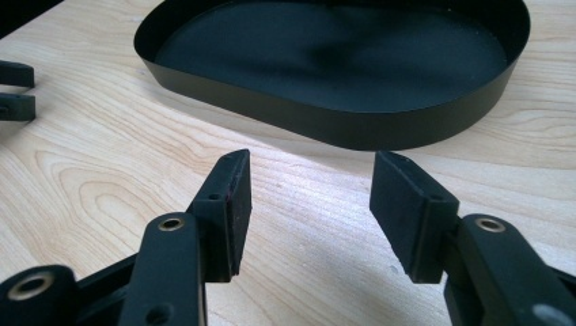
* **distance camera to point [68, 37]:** 14.7 inches
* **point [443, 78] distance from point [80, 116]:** 11.3 inches
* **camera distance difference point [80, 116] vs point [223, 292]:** 4.7 inches
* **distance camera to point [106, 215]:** 7.1 inches
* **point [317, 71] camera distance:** 8.4 inches
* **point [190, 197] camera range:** 6.8 inches
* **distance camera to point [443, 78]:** 7.1 inches
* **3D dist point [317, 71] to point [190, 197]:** 4.8 inches
